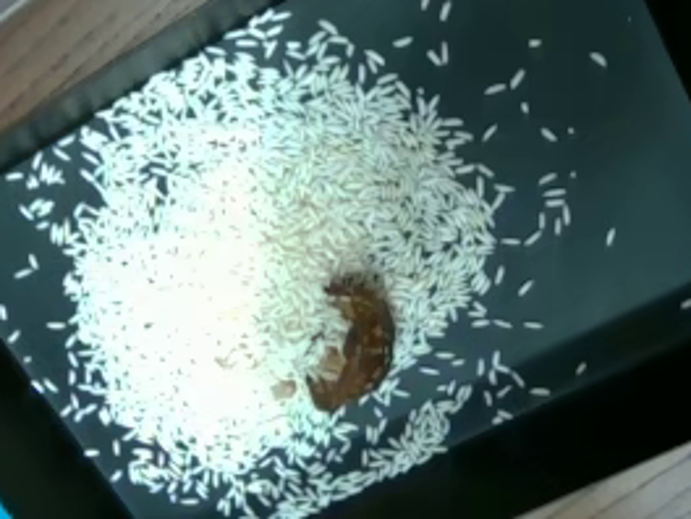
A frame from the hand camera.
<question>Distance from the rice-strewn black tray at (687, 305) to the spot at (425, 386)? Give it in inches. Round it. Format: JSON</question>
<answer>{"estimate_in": 4}</answer>
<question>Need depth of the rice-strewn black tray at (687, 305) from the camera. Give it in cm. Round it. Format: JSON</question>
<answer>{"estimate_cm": 29}</answer>
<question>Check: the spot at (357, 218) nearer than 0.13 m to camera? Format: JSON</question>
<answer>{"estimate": false}</answer>
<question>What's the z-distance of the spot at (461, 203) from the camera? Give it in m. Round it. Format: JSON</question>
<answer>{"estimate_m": 0.28}</answer>
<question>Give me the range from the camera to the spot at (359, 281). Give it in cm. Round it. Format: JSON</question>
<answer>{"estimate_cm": 29}</answer>
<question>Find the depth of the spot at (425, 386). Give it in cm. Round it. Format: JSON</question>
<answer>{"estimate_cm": 31}</answer>
